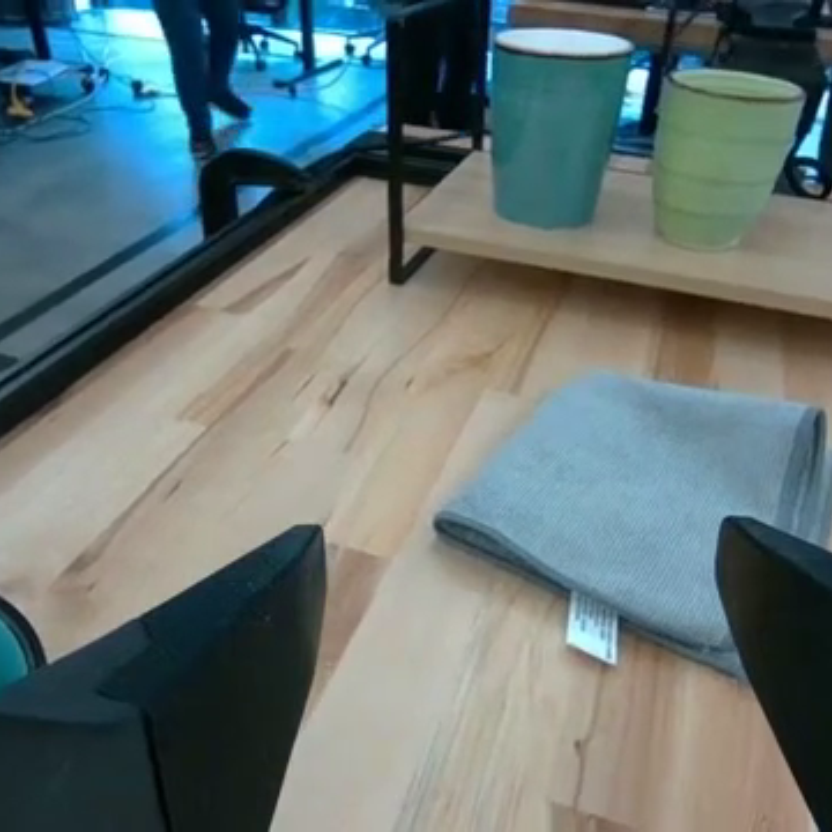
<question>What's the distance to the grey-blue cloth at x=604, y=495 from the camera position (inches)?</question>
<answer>Approximately 14.0 in</answer>
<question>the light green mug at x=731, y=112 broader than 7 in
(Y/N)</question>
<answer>N</answer>
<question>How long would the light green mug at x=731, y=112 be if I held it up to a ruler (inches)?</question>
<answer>Approximately 4.5 in</answer>
